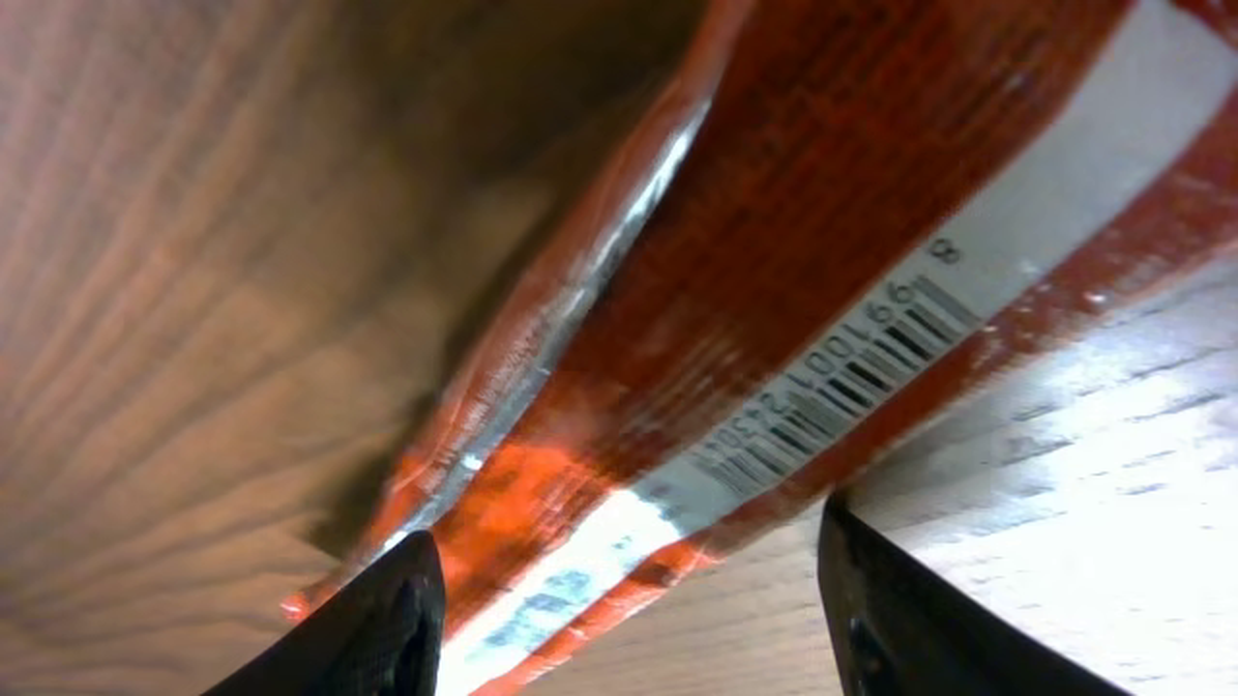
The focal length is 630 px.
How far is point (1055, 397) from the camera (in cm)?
7.1
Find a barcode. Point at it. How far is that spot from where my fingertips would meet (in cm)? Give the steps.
Where the fingertips would meet: pixel (612, 576), depth ≈ 9.5 cm
Barcode: pixel (879, 354), depth ≈ 7.1 cm
Ahead = object depth - fingertip depth = 7.1 - 9.5 = -2.4 cm
Right of the fingertips ≈ 3.0 cm
Down from the fingertips ≈ -3.4 cm
Distance = √(ahead² + right² + down²) = √((-2.4)² + 3.0² + (-3.4)²) = 5.1 cm
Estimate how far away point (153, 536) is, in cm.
16.6
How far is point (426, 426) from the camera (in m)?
0.107
